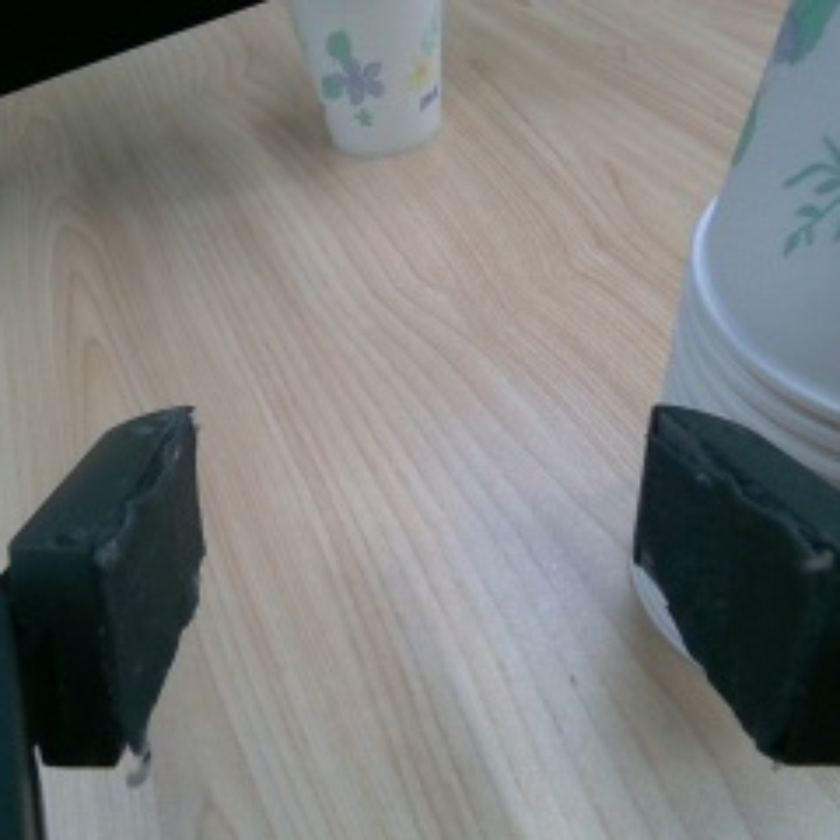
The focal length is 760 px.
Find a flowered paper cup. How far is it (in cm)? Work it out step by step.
Location: (369, 40)
Edges: (313, 78), (439, 78)
Span in pixels = 439 - 313 = 126 px
Actual span ≈ 5.5 cm
Depth = focal length × actual span / span in pixels = 760 × 5.5 / 126 = 33.2 cm
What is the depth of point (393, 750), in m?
0.184
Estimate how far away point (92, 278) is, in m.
0.332
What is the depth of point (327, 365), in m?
0.272
